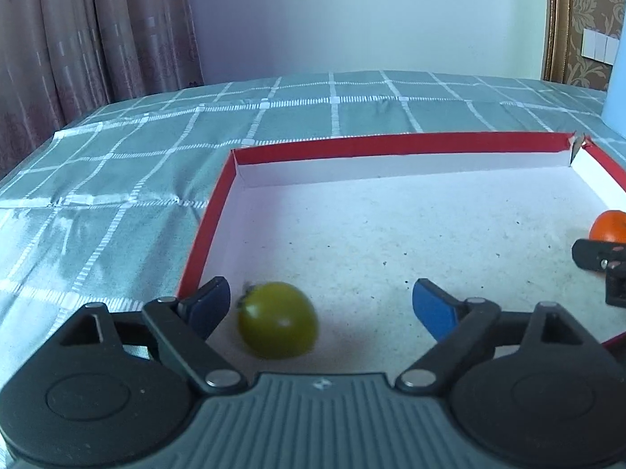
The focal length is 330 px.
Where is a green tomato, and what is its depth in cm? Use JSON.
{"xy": [278, 320], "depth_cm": 12.7}
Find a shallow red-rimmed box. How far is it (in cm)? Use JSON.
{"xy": [210, 228], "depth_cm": 18.4}
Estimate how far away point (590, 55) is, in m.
0.682
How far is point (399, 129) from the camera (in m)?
0.344
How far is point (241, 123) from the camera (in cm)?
37.9
